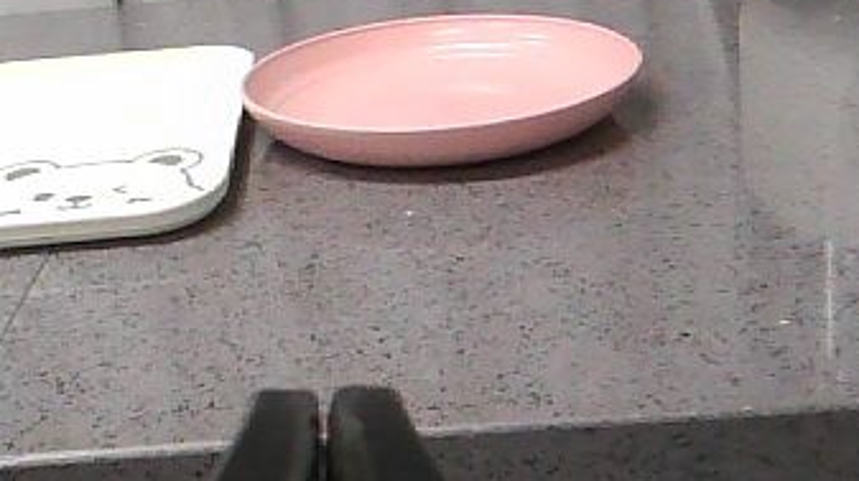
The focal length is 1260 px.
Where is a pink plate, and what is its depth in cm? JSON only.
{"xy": [432, 90], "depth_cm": 66.9}
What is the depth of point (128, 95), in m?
0.711
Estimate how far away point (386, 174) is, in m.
0.572
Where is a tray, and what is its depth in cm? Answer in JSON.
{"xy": [103, 143], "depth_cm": 63.7}
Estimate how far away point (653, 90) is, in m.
0.651
